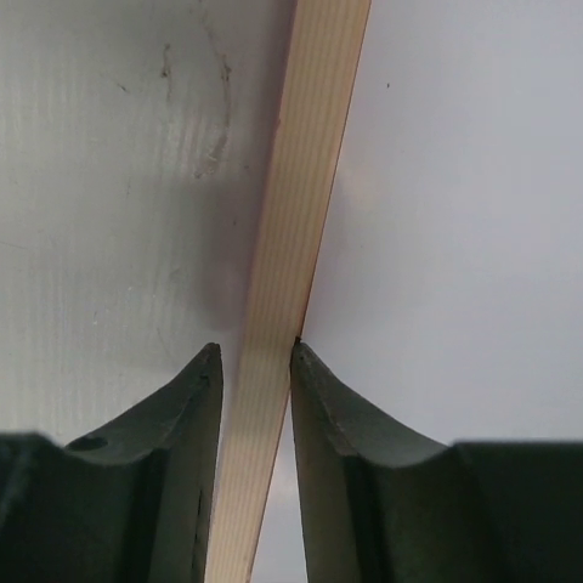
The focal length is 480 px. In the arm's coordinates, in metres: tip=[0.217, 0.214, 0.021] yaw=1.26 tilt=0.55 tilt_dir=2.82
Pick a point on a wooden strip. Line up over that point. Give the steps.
Wooden strip: pixel (327, 35)
Where the gripper would land: (253, 347)
Error right in the picture ≈ 0.020 m
Error up in the picture ≈ 0.091 m
Picture right, in the arm's axes = (cos(yaw), sin(yaw)) = (cos(1.26), sin(1.26)) = (0.306, 0.952)
Picture up, in the arm's axes = (-sin(yaw), cos(yaw)) = (-0.952, 0.306)
Move = error right · picture right + error up · picture up = 0.020 · (0.306, 0.952) + 0.091 · (-0.952, 0.306) = (-0.081, 0.047) m
New position = tip + move = (0.217, 0.214) + (-0.081, 0.047) = (0.136, 0.261) m
Distance to move = √((-0.081)² + 0.047²) = 0.094 m
Already lined up (within 0.02 m)? 0.094 ≥ 0.02, so no
